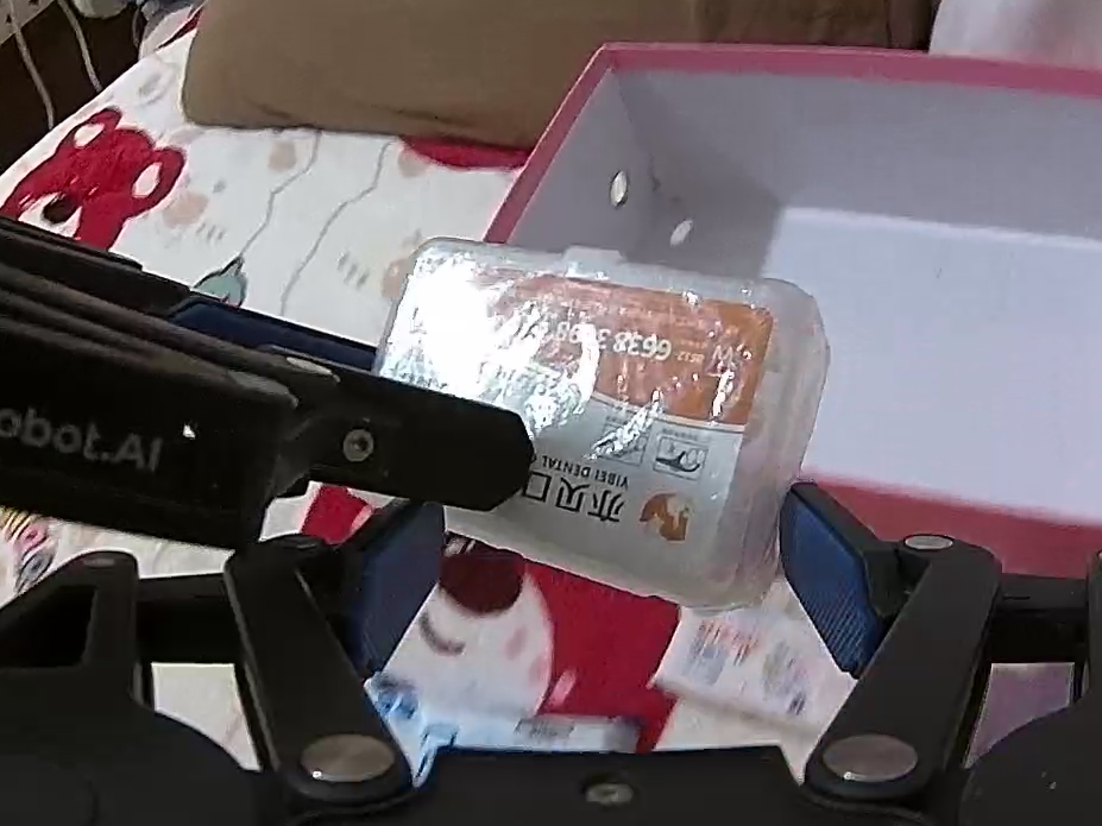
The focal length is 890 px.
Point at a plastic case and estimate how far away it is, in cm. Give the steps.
Location: (609, 417)
Endpoints: (551, 564), (628, 262)
Span in the image = √((628 - 551)² + (564 - 262)²) = 312 px
True span ≈ 4.8 cm
Distance from the camera = focal length · true span / span in the image = 890 · 4.8 / 312 = 13.7 cm
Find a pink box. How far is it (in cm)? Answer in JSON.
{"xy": [847, 63], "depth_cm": 37.4}
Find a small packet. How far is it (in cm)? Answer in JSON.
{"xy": [753, 655], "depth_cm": 31.7}
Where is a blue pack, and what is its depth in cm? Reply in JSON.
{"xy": [419, 717], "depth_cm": 32.5}
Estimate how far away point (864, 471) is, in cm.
36.8
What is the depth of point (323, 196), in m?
0.608
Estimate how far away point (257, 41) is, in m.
0.653
